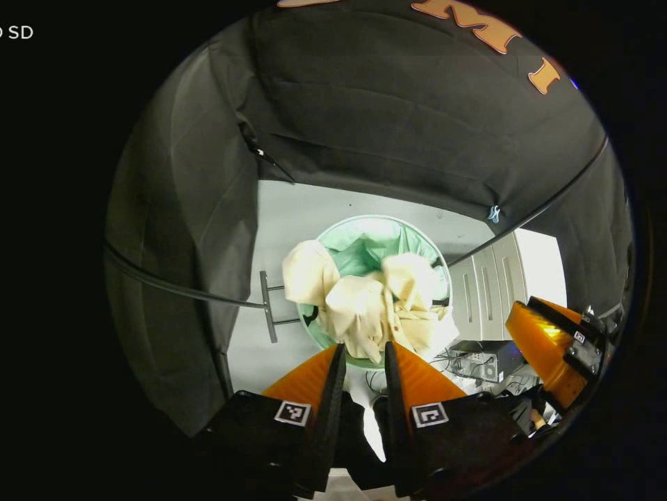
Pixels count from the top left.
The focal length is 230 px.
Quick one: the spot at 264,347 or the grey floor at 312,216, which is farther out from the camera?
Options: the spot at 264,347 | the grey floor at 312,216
the grey floor at 312,216
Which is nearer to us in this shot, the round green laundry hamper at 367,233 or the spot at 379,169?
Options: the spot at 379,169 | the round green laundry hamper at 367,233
the round green laundry hamper at 367,233
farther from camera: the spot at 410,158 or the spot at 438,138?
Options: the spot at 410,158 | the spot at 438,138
the spot at 410,158
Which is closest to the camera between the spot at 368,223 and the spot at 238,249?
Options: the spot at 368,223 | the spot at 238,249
the spot at 368,223
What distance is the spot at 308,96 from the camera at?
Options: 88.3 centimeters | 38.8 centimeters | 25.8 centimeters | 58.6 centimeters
58.6 centimeters
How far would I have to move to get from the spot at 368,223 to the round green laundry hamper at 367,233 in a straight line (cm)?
2.9 centimeters
